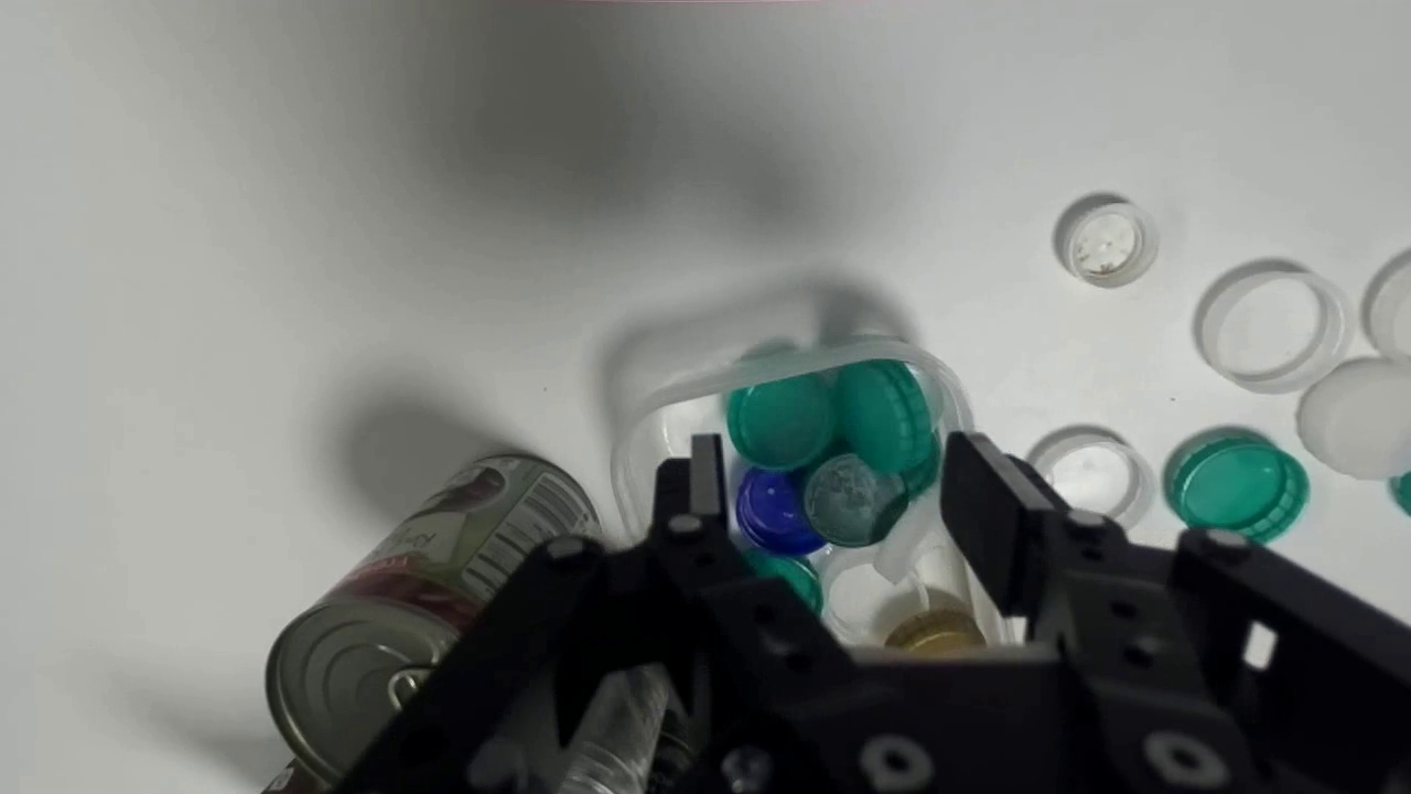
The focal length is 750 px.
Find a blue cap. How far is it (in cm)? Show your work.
Location: (775, 511)
Endpoints: (756, 468), (790, 556)
Apparent size = sqrt((790 - 756)^2 + (556 - 468)^2) = 94 px
Actual size ≈ 3.7 cm
Depth = focal length * actual size / apparent size = 750 * 3.7 / 94 = 29.5 cm
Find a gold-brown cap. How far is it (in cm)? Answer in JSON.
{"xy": [934, 630], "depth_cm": 28.4}
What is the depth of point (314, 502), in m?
0.328
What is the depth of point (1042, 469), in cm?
27.8
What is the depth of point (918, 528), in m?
0.282
